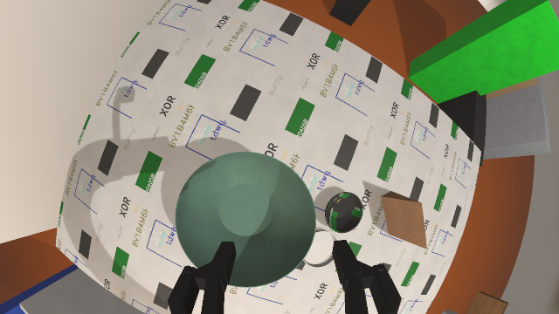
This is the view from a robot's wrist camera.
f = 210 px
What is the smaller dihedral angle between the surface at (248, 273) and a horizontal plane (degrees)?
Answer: 77
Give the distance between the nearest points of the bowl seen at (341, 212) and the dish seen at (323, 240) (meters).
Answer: 0.011
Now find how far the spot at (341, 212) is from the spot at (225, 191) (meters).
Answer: 0.234
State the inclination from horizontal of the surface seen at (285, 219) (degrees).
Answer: 52
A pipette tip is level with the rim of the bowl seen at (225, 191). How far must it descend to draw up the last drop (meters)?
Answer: 0.109
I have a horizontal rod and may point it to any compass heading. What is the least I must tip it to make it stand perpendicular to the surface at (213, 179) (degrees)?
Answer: 31
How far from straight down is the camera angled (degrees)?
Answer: 10
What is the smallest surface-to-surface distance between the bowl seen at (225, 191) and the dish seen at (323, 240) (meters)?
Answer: 0.049
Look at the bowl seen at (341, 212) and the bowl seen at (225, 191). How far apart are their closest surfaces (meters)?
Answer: 0.059
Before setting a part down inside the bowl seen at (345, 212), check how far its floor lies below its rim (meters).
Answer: 0.029
